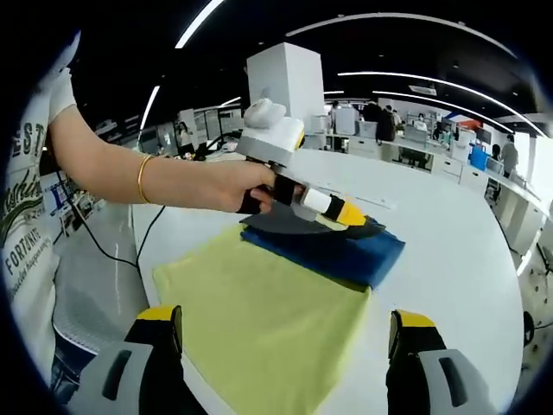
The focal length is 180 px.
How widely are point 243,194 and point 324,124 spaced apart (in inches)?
104.37

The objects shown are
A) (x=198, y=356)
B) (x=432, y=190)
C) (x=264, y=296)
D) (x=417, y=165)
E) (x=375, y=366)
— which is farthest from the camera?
(x=417, y=165)

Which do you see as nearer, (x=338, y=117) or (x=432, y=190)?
(x=432, y=190)

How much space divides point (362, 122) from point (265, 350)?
8.520 feet

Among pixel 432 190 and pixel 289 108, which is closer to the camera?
pixel 432 190

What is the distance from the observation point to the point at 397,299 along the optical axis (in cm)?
21.8

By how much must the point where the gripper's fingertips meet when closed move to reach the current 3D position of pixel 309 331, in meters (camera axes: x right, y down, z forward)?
(0.022, 0.080, 0.074)

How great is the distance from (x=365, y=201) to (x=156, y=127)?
6449 mm

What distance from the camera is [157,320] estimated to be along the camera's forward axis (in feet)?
0.232

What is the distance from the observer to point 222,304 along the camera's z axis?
0.244 meters

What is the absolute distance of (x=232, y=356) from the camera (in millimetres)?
175

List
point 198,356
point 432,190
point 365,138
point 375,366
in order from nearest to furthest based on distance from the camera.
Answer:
point 375,366 → point 198,356 → point 432,190 → point 365,138

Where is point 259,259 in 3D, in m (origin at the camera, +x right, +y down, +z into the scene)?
(-0.043, 0.064, 0.325)

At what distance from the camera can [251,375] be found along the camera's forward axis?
0.153 m

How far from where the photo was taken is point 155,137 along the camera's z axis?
433.3 cm

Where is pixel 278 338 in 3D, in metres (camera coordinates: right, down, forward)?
(-0.006, 0.142, 0.196)

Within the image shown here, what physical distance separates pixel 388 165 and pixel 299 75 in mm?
2590

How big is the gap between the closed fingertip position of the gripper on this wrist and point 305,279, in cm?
15.5

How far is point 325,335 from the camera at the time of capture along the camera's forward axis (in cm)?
19.3

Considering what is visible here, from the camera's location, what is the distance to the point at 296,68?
7.142ft

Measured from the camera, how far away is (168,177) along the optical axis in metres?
0.177

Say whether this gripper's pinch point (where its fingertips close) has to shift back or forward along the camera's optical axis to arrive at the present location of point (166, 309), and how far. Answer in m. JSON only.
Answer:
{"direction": "back", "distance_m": 0.044}

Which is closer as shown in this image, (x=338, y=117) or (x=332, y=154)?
(x=332, y=154)

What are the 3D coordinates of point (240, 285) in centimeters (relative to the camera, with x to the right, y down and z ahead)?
(-6.8, 9.8, 27.6)

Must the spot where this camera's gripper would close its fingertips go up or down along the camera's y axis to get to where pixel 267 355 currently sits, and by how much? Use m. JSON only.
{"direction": "down", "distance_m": 0.100}

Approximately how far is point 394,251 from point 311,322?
20.7cm

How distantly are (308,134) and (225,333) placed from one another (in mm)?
2927
